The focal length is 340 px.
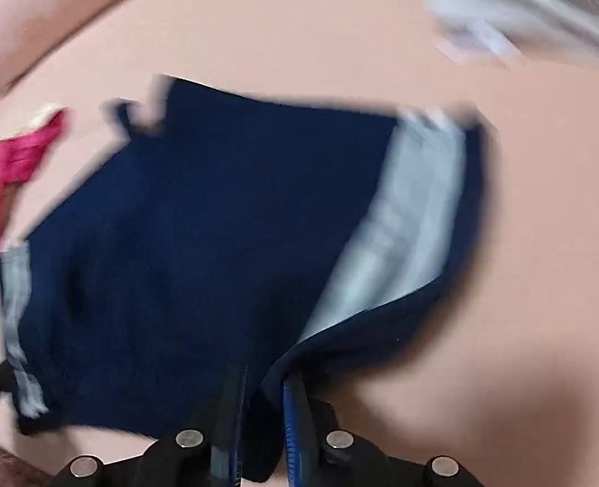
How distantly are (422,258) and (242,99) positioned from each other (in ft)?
0.566

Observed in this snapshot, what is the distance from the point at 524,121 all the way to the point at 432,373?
0.488 ft

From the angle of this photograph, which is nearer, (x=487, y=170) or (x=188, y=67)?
(x=487, y=170)

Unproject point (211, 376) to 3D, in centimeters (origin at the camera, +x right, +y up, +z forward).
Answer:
(-4.1, -6.2, 14.9)

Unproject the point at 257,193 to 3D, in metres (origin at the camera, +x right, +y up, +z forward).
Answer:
(-0.023, 0.028, 0.188)

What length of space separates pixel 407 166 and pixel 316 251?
0.064 metres

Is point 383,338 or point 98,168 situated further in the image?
point 98,168

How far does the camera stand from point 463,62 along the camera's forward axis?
188 millimetres

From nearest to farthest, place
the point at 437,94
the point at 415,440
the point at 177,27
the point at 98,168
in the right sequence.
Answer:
the point at 415,440
the point at 437,94
the point at 98,168
the point at 177,27

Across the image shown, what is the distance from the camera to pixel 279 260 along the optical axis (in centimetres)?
16.6

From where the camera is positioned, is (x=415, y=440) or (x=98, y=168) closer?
(x=415, y=440)

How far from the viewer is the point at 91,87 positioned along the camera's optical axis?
1.219 ft

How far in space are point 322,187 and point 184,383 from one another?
122 mm

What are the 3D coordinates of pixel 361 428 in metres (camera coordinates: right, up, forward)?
(0.028, -0.075, 0.126)

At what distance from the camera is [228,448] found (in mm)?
67

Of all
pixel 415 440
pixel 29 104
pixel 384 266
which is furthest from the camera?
pixel 29 104

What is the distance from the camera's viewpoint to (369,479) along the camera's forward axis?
0.058 m

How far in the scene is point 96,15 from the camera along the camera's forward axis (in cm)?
61.5

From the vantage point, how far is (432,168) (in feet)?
0.523

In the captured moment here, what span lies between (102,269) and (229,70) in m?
0.190

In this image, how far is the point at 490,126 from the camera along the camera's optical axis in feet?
0.537

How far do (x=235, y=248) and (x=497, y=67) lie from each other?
206mm

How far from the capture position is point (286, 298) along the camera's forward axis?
158mm
